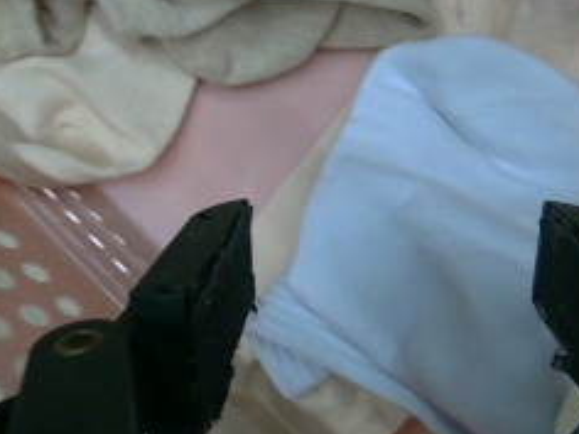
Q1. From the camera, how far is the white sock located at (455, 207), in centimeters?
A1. The camera is 13.5 centimeters from the white sock located at (455, 207).

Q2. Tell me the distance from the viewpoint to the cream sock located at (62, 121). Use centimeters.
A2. 18.7 centimeters, roughly.

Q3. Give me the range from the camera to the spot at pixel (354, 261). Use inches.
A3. The camera is 5.6 inches from the spot at pixel (354, 261).

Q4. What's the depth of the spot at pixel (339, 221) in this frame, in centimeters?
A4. 14.8 centimeters.

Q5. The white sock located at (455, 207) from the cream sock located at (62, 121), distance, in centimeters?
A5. It comes to 13.3 centimeters.

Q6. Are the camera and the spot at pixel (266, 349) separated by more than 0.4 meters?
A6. nope

